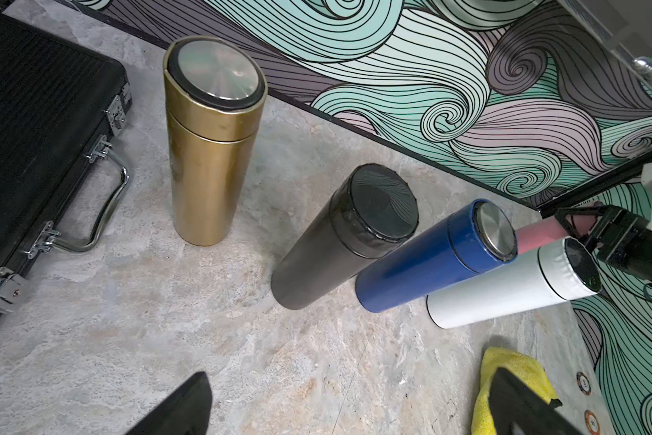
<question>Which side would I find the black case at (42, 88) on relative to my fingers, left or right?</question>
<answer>left</answer>
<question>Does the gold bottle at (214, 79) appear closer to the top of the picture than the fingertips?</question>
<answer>yes</answer>
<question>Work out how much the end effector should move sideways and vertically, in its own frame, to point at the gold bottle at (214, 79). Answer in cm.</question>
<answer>left: 8.8, then up: 8.4</answer>
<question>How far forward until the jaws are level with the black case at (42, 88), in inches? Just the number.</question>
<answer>9.4</answer>
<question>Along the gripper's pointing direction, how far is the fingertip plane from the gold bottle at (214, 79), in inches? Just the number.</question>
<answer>5.4</answer>
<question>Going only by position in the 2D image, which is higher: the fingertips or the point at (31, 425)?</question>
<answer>the fingertips</answer>
